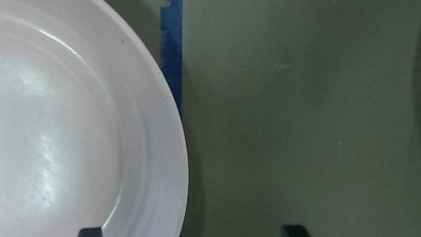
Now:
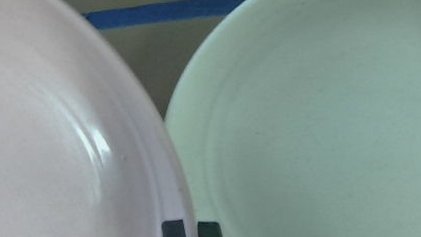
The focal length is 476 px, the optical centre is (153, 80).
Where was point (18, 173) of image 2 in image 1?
out of view
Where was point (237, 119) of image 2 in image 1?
out of view
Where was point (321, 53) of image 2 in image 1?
out of view
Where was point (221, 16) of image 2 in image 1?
out of view
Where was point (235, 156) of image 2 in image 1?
out of view
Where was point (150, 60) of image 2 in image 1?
out of view
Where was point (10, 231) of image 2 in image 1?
out of view
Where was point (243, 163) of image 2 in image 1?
out of view
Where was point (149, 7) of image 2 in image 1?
out of view
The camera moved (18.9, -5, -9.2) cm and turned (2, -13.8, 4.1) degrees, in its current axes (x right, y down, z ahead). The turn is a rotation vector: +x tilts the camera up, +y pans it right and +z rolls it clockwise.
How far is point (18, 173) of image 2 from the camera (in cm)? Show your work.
Match in image 1: out of view, so can't triangulate
Depth ~ 17.7 cm
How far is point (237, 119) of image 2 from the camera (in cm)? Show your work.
Match in image 1: out of view, so can't triangulate
Depth ~ 23.6 cm
